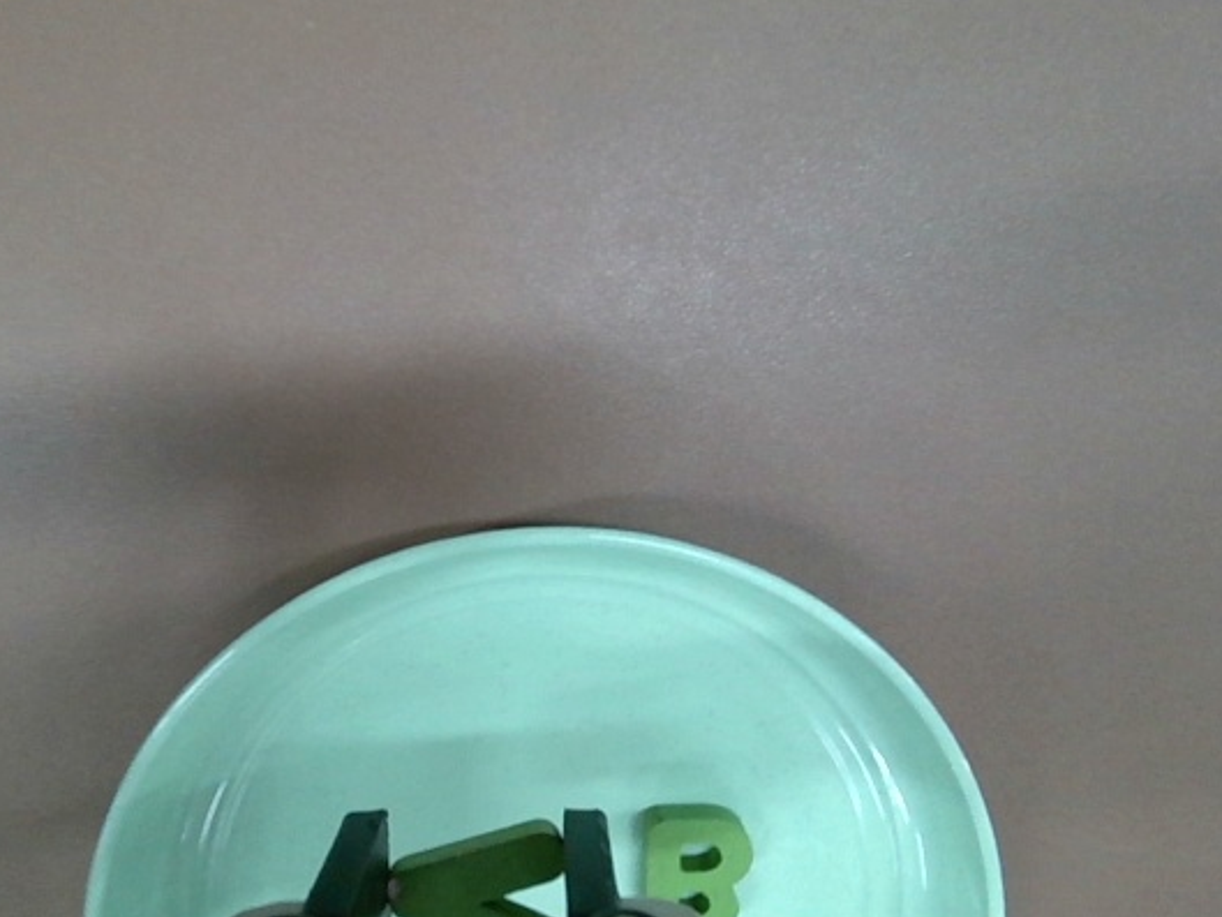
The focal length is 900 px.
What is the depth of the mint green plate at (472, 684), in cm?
18.2
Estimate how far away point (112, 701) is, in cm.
20.2
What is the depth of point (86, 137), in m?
0.180
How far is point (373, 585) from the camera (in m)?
0.173
